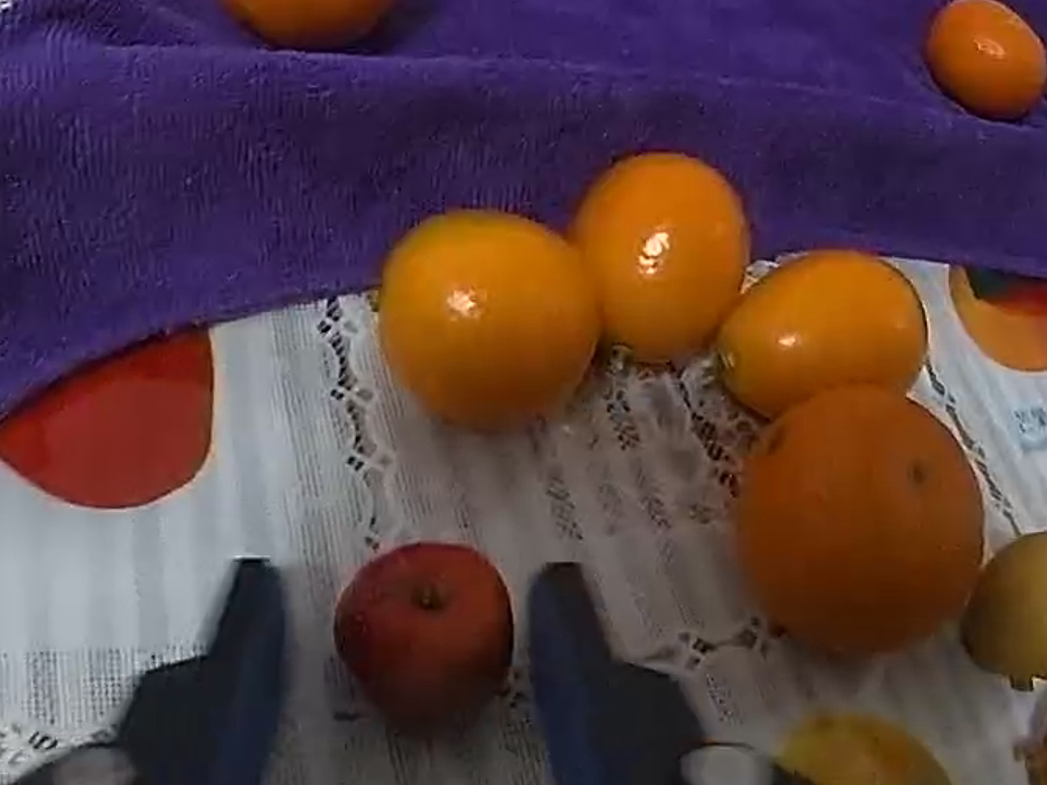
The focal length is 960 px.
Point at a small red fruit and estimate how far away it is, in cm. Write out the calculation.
Pixel: (425, 631)
Endpoints: (334, 639), (514, 639)
Size in pixels = 514 - 334 = 180 px
Physical size: about 2.2 cm
Distance = focal length * physical size / size in pixels = 960 * 2.2 / 180 = 11.7 cm
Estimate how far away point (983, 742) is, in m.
0.13
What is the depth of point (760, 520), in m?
0.13
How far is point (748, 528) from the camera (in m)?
0.13
